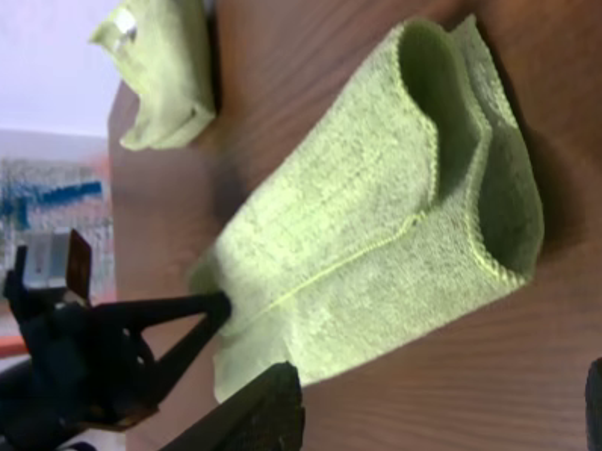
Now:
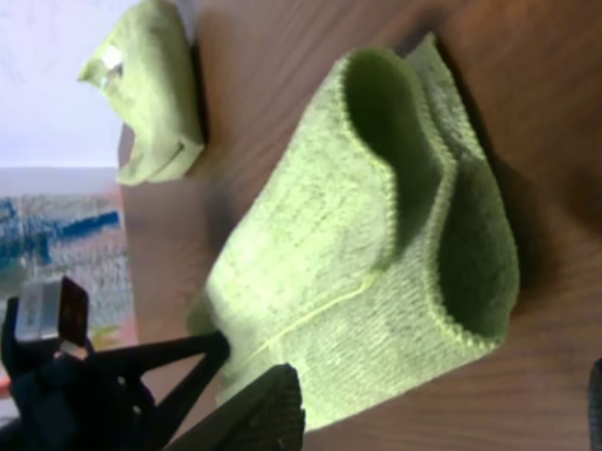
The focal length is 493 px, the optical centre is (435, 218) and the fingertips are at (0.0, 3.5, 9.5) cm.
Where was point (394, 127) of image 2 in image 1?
[433, 95]
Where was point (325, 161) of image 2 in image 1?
[372, 118]
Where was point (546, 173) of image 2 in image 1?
[572, 141]
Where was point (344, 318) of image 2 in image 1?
[375, 265]
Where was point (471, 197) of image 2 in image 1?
[503, 160]
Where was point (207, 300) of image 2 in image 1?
[214, 260]
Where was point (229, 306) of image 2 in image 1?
[239, 265]
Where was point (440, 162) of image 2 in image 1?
[478, 128]
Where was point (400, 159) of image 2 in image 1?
[440, 122]
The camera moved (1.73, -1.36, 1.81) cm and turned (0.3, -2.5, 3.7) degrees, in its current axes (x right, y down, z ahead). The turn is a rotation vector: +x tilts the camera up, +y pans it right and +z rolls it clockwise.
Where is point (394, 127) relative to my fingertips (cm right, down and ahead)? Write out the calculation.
Match in image 1: (433, 95)
Lens distortion: small
With the camera's turn undone = (433, 95) rotated by (-0.3, 2.5, -3.7) degrees = (447, 97)
Shift in x = 447 - 394 = 53 px
Pixels from centre = 447 - 435 = 12 px
Depth = (focal length * move right - pixels from centre * move ahead) / shift = (493 * 1.73 - 12 * 1.81) / 53 = (852.89 - 21.72) / 53 = 831.17 / 53 = 15.7 cm
Right of the camera = (x - centre x) * depth / focal length = (394 - 435) * 15.7 / 493 = -1.3 cm
Down from the camera = (y - centre y) * depth / focal length = (127 - 218) * 15.7 / 493 = -2.9 cm
From the fingertips = (right, down, depth) - fingertips = (-1.3, -2.9, 15.7) - (0.0, 3.5, 9.5) = (-1.3, -6.4, 6.2) cm
If I closed now, would that point be between the fingertips? no
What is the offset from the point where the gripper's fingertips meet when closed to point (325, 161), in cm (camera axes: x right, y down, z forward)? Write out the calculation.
Match in image 1: (372, 118)
Lens distortion: small
With the camera's turn undone = (372, 118) rotated by (-0.3, 2.5, -3.7) degrees = (388, 125)
Shift in x = 388 - 325 = 63 px
Pixels from centre = 388 - 435 = -47 px
Depth = (focal length * move right - pixels from centre * move ahead) / shift = (493 * 1.73 - (-47) * 1.81) / 63 = (852.89 - (-85.07)) / 63 = 937.96 / 63 = 14.9 cm
Right of the camera = (x - centre x) * depth / focal length = (325 - 435) * 14.9 / 493 = -3.3 cm
Down from the camera = (y - centre y) * depth / focal length = (161 - 218) * 14.9 / 493 = -1.7 cm
From the fingertips = (right, down, depth) - fingertips = (-3.3, -1.7, 14.9) - (0.0, 3.5, 9.5) = (-3.3, -5.2, 5.4) cm
If I closed now, would that point be between the fingertips? no
